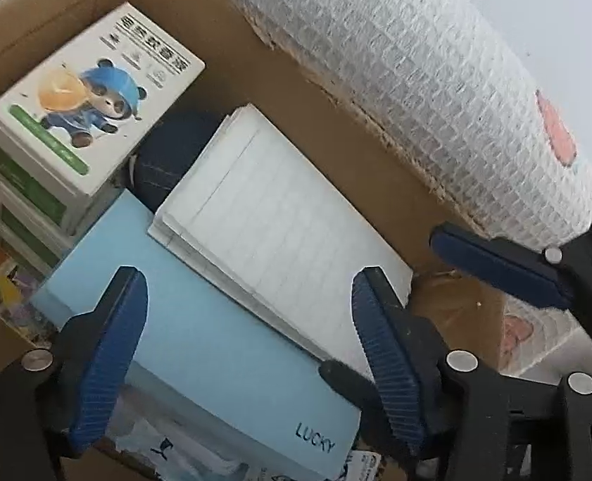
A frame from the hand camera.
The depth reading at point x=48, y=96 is 12.5 centimeters.
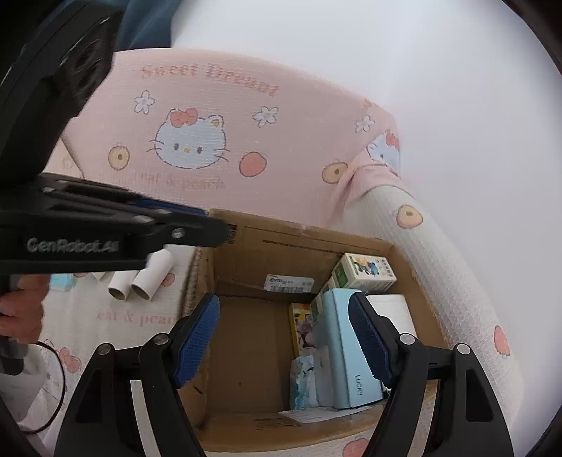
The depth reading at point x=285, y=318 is 35.7 centimeters.
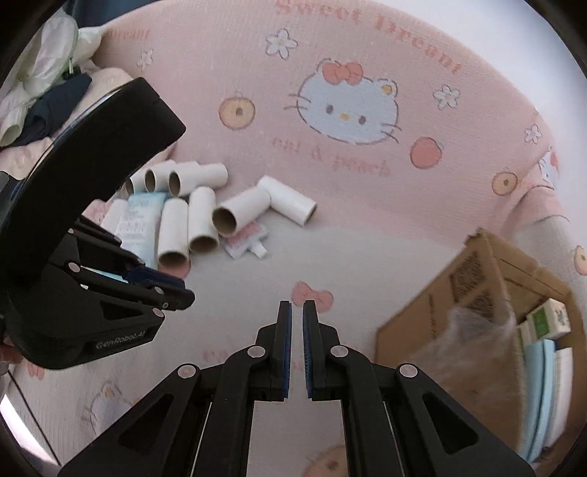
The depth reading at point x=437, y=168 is 35.8 centimeters.
